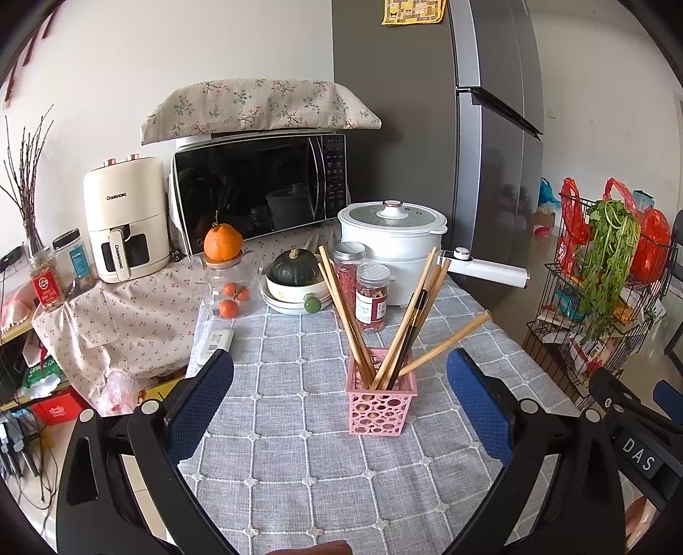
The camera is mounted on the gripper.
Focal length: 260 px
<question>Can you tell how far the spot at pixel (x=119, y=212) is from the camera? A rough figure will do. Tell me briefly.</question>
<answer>Somewhere near 0.41 m.</answer>
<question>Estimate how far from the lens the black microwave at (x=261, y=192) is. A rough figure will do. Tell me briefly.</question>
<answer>About 0.57 m.</answer>
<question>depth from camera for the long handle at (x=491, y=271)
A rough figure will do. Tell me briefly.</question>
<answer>The camera is 0.47 m from the long handle at (x=491, y=271).</answer>
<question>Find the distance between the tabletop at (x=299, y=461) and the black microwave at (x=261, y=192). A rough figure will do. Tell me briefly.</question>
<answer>0.54 m or so.</answer>
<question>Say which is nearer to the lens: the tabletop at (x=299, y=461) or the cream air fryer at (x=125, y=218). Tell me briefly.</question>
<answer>It looks like the tabletop is nearer.</answer>
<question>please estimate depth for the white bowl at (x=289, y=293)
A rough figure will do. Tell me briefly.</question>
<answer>Its depth is about 0.49 m.</answer>
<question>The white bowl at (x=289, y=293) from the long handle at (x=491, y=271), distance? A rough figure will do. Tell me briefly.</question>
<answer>It comes to 0.40 m.</answer>
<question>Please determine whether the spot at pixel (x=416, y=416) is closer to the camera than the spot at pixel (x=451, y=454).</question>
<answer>no</answer>
